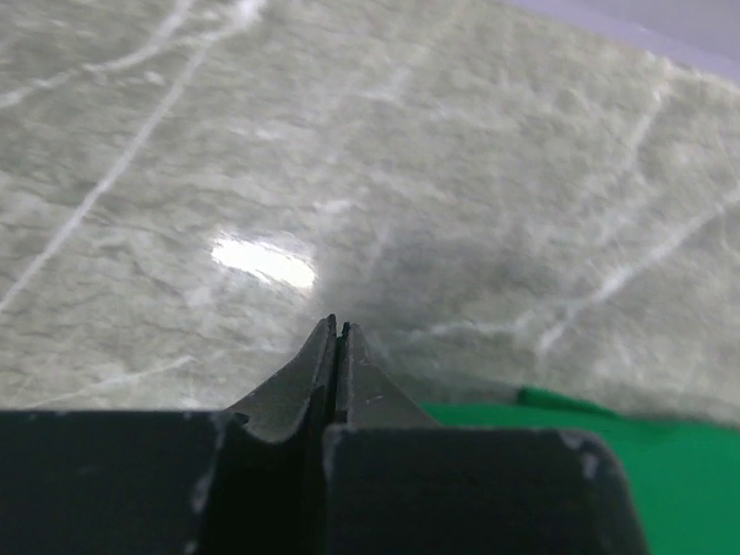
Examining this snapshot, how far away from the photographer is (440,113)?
234 millimetres

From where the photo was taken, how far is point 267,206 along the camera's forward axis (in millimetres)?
229

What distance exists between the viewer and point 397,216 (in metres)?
0.23

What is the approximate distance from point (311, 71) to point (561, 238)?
14.7 cm

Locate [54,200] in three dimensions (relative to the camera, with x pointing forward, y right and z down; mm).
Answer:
(223, -150, -37)

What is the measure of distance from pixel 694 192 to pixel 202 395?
10.33 inches

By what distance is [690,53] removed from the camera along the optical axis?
24.0 centimetres

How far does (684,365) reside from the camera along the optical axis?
0.790 ft

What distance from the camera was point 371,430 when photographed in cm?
3.3

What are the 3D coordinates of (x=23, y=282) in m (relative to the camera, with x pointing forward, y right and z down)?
(0.222, -0.164, 0.002)

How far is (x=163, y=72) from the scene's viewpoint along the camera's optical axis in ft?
0.74

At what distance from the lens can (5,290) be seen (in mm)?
221

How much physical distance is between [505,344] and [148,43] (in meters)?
0.23

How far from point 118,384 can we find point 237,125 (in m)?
0.14

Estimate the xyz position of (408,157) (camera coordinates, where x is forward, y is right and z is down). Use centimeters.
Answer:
(23.3, 1.9, -5.8)

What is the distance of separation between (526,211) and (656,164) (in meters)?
0.07

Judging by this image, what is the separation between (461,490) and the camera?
0.101 feet
